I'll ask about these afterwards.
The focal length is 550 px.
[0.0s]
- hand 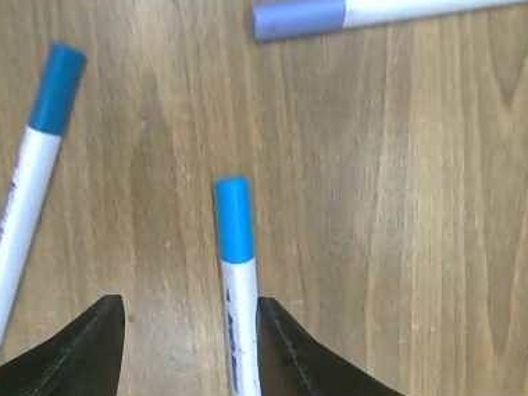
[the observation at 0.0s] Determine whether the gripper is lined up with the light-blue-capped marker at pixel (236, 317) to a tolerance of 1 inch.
No
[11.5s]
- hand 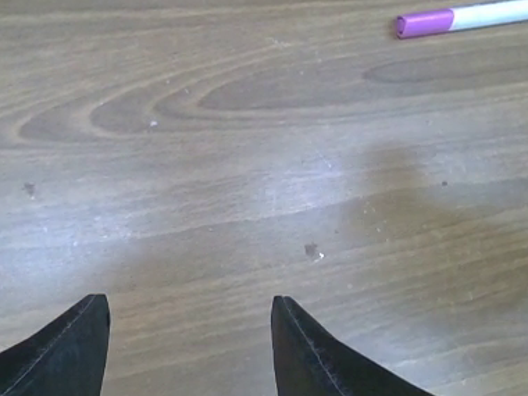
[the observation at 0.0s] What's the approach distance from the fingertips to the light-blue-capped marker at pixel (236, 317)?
Estimated 1.1 inches.
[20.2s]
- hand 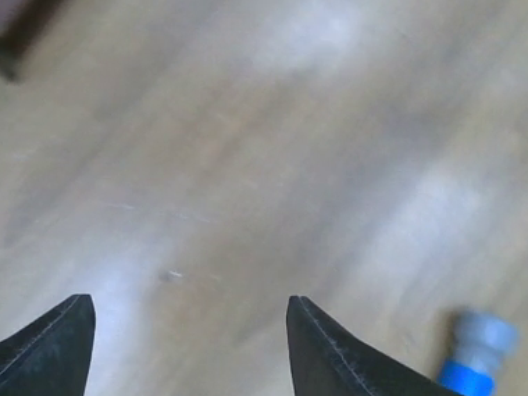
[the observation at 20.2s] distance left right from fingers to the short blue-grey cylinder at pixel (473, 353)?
Something like 6.1 inches to the right.
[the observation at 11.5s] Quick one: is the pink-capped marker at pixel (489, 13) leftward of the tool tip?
No
